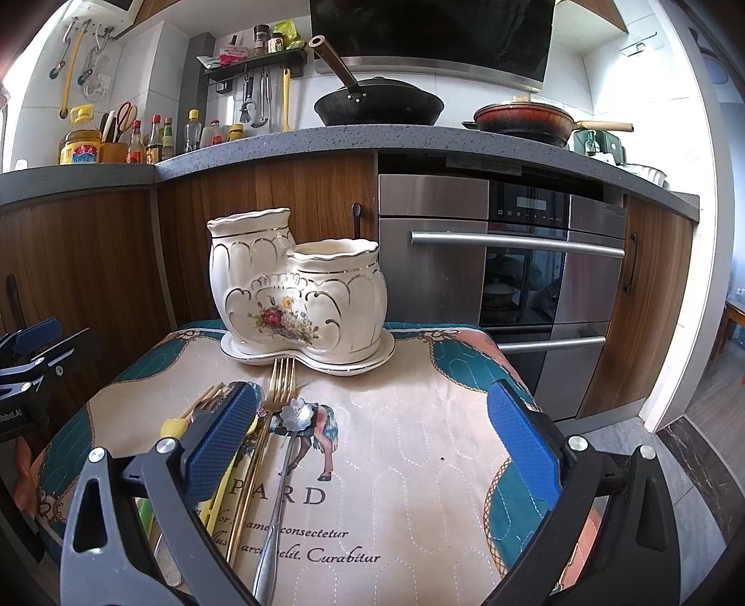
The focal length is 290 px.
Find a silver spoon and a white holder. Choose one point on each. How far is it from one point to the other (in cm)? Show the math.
Silver spoon: at (279, 489), depth ≈ 14.4 cm
White holder: at (298, 298), depth ≈ 22.7 cm
Gap in the image plane ≈ 11.9 cm
Depth gap = 22.7 − 14.4 = 8.3 cm
Straight-line distance = √(gap in the image plane² + depth gap²) = √(11.9² + 8.3²) = 14.5 cm
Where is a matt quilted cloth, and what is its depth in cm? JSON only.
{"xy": [400, 447], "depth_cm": 17.8}
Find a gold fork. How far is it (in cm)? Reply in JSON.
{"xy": [275, 396], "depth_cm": 23.5}
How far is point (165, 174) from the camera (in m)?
0.417
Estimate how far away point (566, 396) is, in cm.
60.8
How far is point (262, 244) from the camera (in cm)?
23.0
